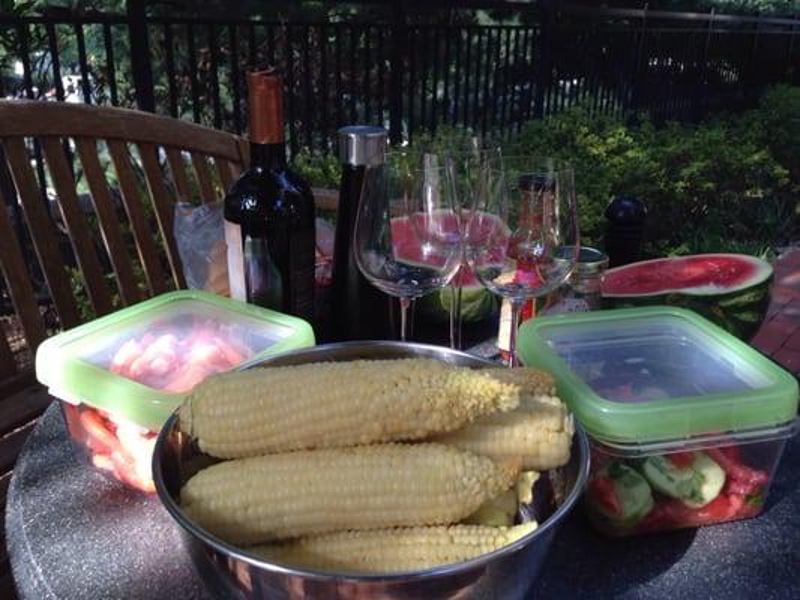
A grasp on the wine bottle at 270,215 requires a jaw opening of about 79mm.
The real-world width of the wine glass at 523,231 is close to 95mm.
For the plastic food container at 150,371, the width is 192mm.
